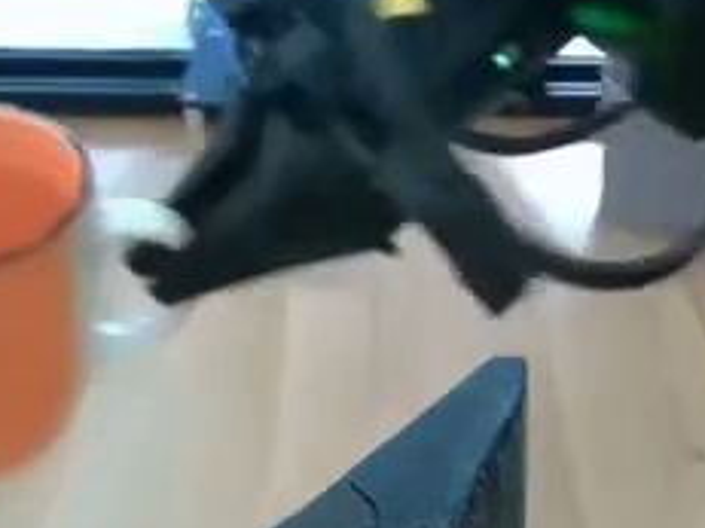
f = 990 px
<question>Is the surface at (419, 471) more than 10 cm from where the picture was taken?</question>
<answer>nope</answer>
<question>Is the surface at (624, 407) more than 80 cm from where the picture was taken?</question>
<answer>nope</answer>
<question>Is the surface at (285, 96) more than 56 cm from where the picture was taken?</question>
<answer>nope</answer>
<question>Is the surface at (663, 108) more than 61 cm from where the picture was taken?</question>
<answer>nope</answer>
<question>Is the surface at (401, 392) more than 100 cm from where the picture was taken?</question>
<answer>nope</answer>
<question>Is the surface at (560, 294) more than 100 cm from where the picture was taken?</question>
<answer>nope</answer>
